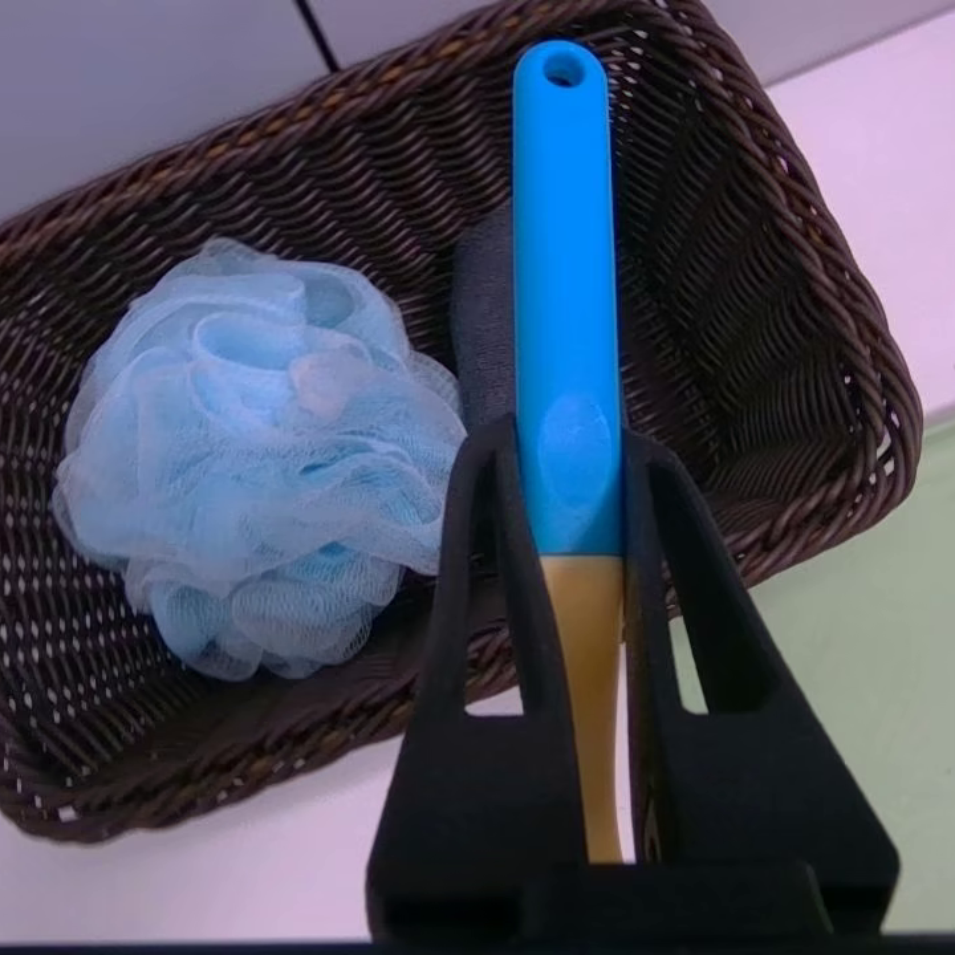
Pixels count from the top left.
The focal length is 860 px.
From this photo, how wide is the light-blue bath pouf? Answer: about 0.121 m
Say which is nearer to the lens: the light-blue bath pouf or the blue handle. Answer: the blue handle
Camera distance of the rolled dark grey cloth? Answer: about 0.308 m
